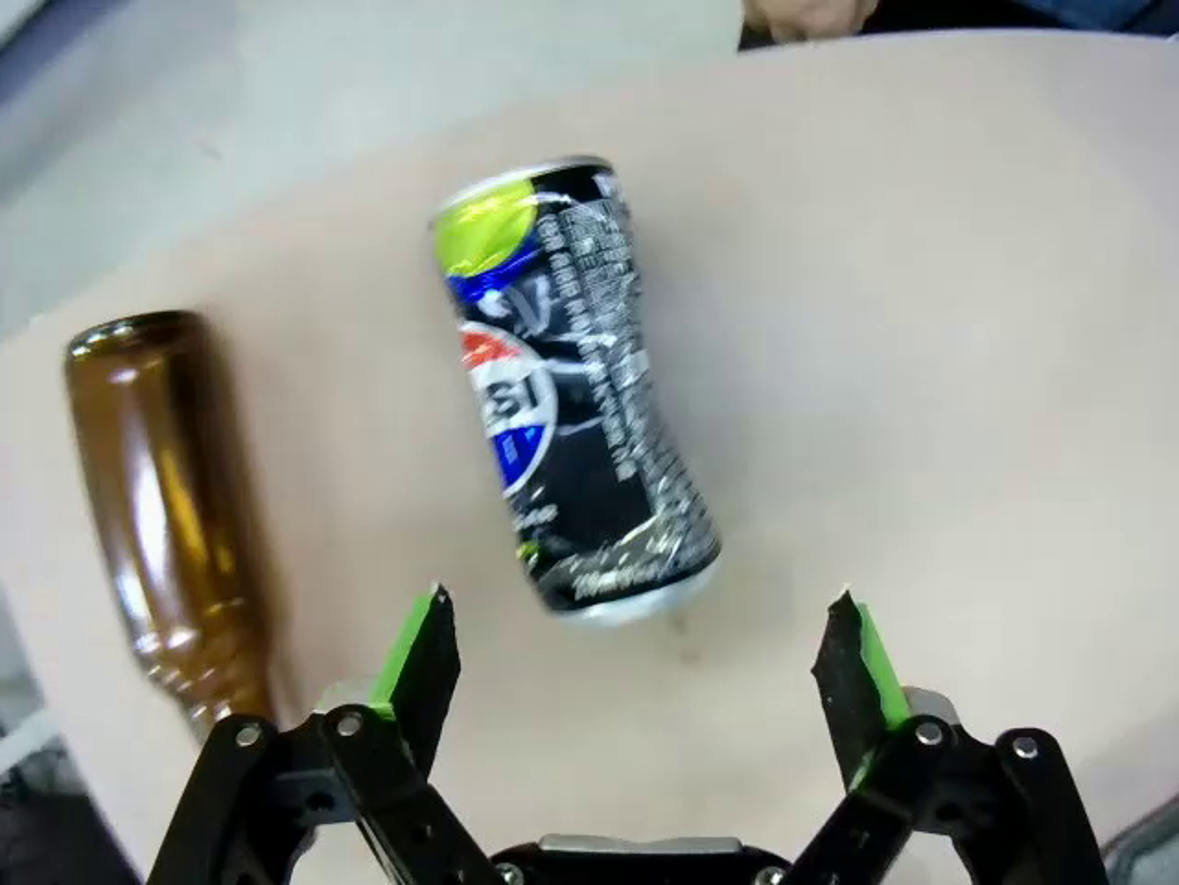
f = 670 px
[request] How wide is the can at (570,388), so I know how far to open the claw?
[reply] 42mm
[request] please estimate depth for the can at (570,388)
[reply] 156mm
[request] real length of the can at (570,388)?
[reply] 109mm
